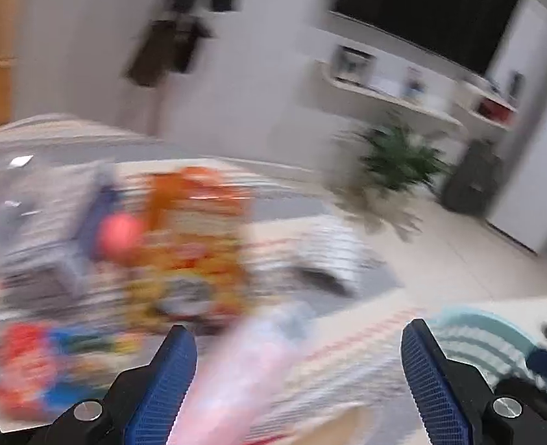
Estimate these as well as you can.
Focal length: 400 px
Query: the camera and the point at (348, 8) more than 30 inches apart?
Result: yep
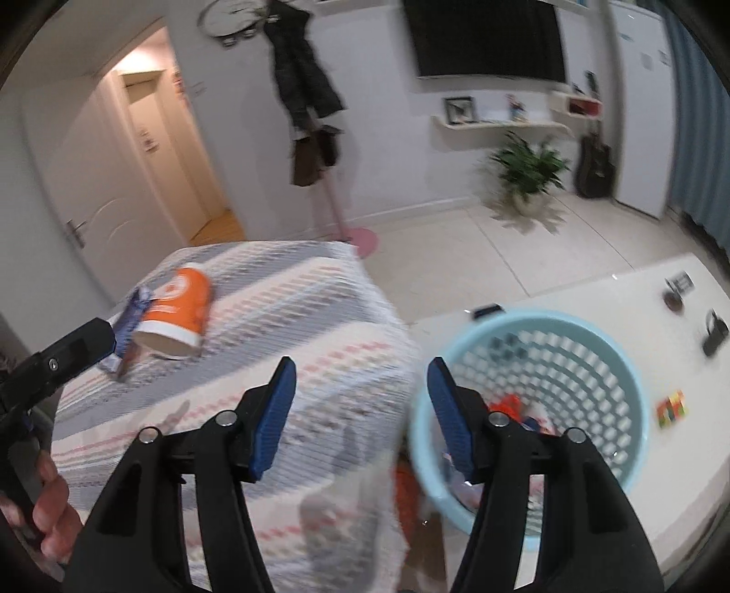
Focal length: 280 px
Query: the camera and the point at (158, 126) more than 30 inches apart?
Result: yep
